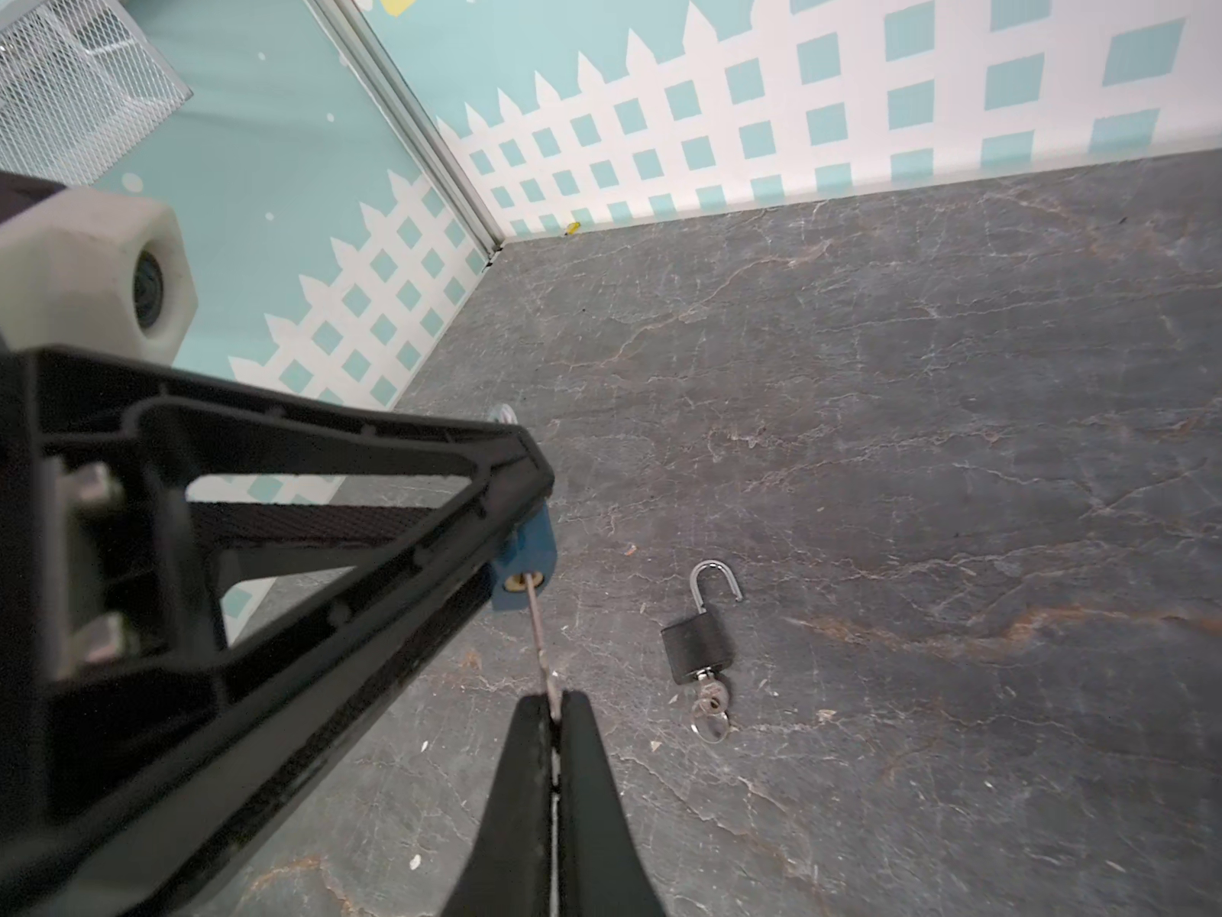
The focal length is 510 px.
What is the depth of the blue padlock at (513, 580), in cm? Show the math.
Physical span ≈ 2.0 cm
Edge pixels: (492, 607), (552, 531)
Span in the image = √((552 − 492)² + (607 − 531)²) = 97 px
Distance from the camera = focal length × physical span ÷ span in the image = 510 × 2.0 ÷ 97 = 10.5 cm
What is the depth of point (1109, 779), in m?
0.196
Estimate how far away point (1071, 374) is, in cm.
27.6
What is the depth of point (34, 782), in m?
0.045
